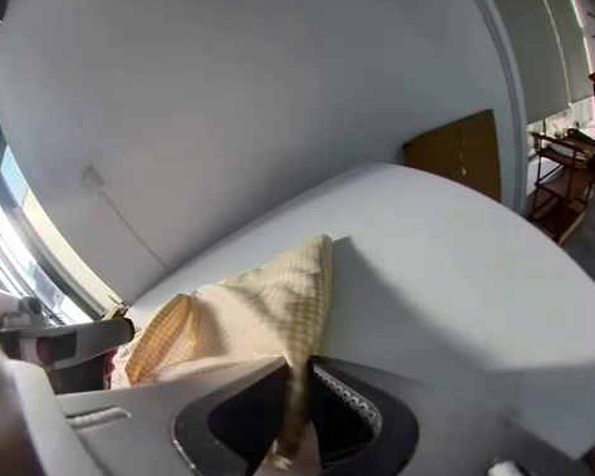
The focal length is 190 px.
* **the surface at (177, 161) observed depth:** 23 in.
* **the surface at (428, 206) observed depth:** 8 in.
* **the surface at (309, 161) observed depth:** 25 in.
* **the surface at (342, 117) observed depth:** 23 in.
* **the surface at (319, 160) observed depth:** 25 in.
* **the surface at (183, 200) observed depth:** 25 in.
